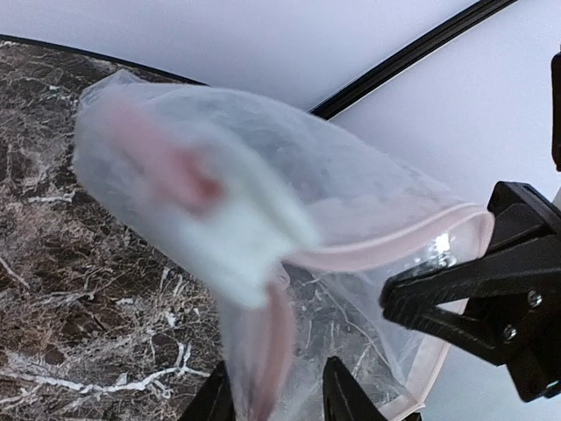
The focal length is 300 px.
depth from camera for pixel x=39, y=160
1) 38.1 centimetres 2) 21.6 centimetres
2
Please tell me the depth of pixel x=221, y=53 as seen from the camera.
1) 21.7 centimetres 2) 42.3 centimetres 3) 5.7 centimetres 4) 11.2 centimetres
2
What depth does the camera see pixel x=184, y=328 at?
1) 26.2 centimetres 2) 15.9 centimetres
1
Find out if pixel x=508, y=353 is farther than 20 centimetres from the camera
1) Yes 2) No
2
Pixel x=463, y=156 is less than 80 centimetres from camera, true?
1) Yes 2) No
1
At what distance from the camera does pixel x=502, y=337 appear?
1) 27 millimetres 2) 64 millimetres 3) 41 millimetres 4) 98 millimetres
4
